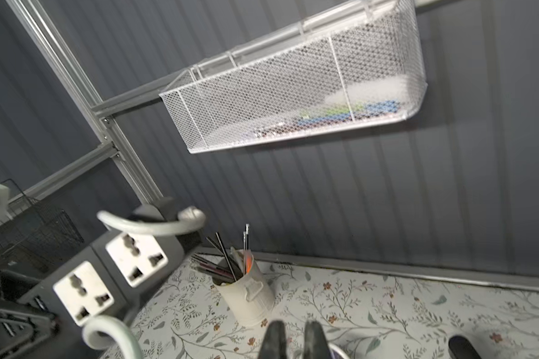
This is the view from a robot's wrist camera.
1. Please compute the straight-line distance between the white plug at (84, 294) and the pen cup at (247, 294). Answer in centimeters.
40.4 cm
